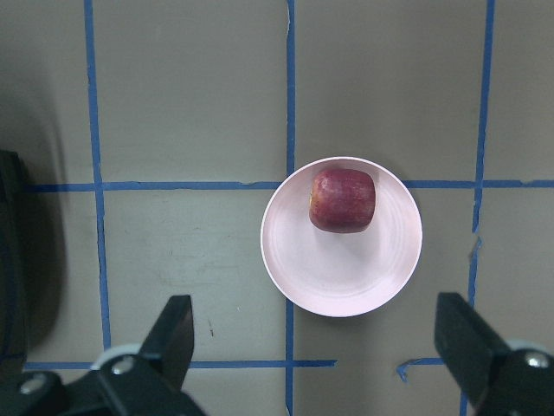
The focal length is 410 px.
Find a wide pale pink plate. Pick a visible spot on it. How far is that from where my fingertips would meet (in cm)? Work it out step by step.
Where the fingertips would meet: at (313, 304), depth ≈ 15.9 cm
Wide pale pink plate: at (338, 277), depth ≈ 52.1 cm
Ahead = object depth - fingertip depth = 52.1 - 15.9 = 36.2 cm
Right of the fingertips ≈ 5.9 cm
Down from the fingertips ≈ 5.3 cm
Distance = sqrt(ahead^2 + right^2 + down^2) = sqrt(36.2^2 + 5.9^2 + 5.3^2) = 37.1 cm
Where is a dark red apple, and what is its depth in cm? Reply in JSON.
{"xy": [344, 200], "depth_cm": 43.2}
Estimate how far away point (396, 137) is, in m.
0.506
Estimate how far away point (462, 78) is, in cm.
49.8
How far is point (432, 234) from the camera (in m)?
0.523
